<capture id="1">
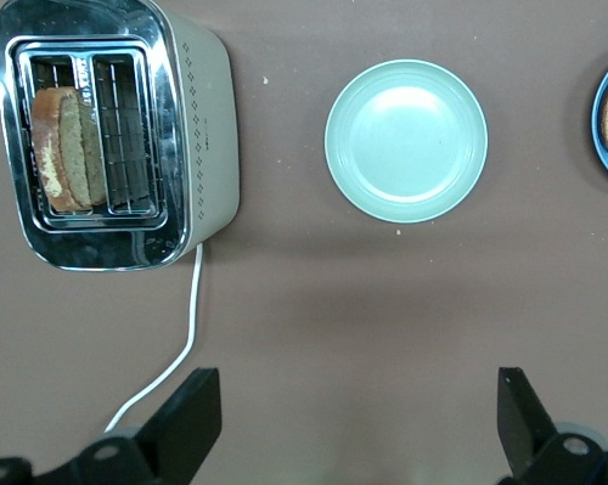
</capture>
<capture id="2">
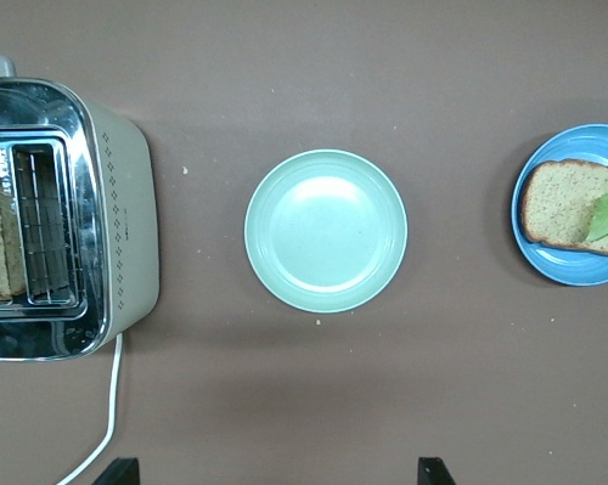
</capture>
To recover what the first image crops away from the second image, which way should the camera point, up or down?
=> up
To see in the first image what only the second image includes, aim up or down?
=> up
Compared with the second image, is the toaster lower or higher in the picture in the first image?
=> higher
